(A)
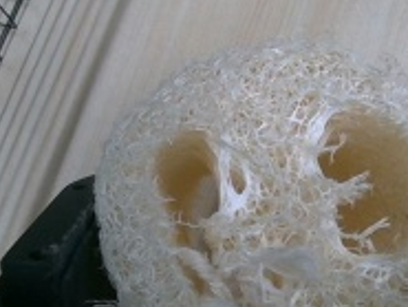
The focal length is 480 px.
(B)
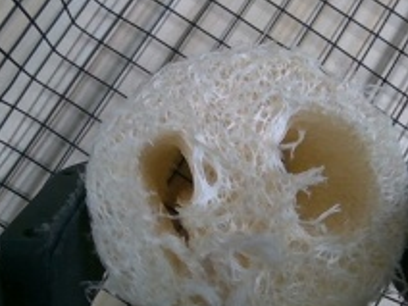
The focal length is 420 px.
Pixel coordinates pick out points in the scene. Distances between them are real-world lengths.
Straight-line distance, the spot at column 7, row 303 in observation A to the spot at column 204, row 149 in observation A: 1.4 inches.
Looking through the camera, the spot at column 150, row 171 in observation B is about 2.6 inches away.
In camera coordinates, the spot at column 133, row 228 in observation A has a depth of 2.5 inches.
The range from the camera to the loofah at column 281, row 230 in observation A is 2.4 inches.
